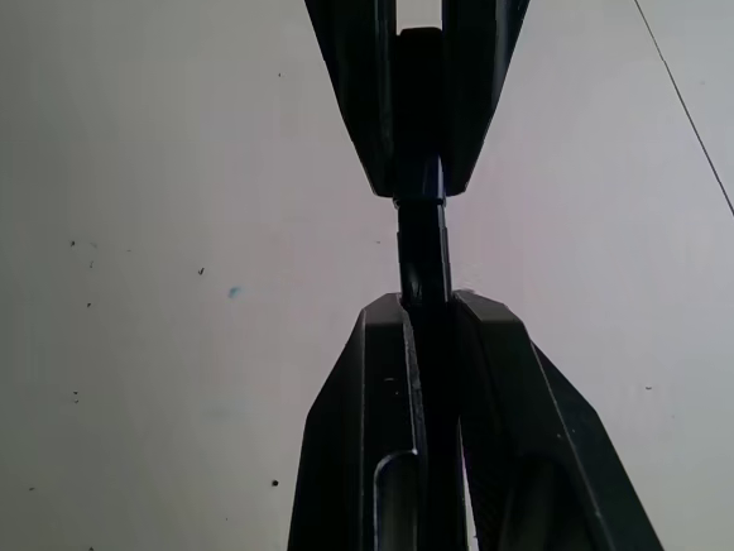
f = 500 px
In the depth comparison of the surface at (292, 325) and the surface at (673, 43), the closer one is the surface at (292, 325).
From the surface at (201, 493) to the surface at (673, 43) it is 27 cm.
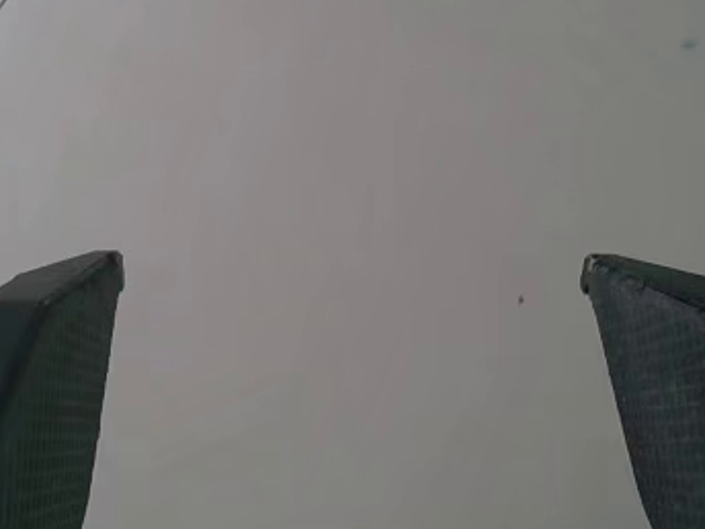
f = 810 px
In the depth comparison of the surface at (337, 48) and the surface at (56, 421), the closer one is the surface at (56, 421).
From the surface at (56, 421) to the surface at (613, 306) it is 6 cm.
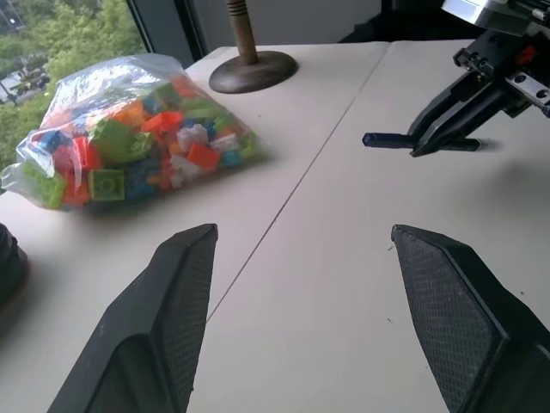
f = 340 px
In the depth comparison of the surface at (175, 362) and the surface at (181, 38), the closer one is the surface at (175, 362).
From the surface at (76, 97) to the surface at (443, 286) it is 40 cm.
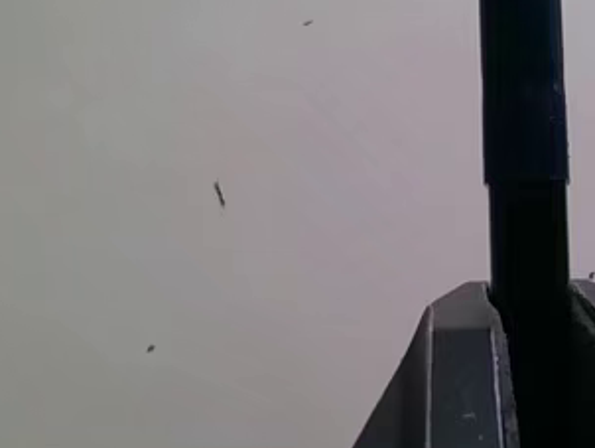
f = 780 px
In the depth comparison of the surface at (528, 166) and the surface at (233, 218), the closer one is the surface at (528, 166).
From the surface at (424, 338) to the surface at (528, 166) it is 2 cm.
